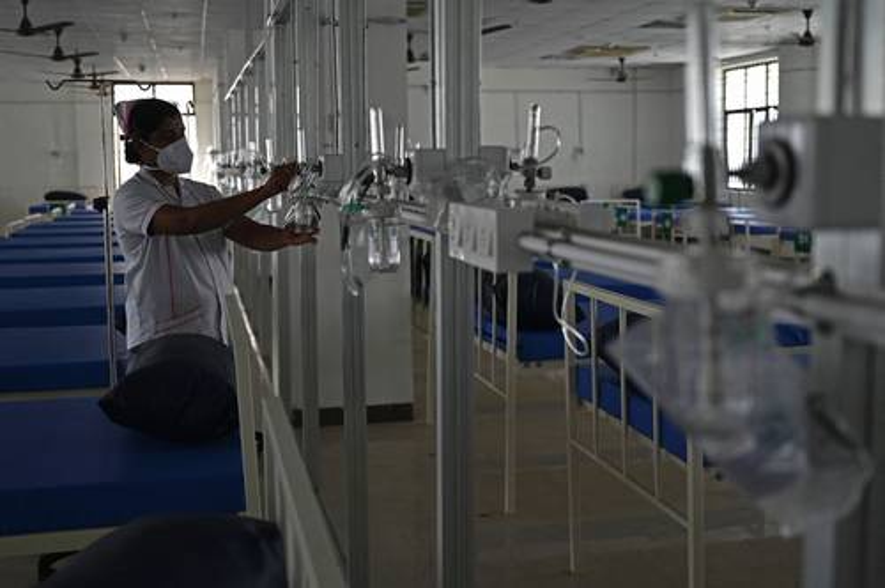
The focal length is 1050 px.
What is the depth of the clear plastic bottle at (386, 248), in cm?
201.2
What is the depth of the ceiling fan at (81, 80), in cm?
405.5
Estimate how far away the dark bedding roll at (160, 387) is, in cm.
248.8
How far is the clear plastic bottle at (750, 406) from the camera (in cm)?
64.9
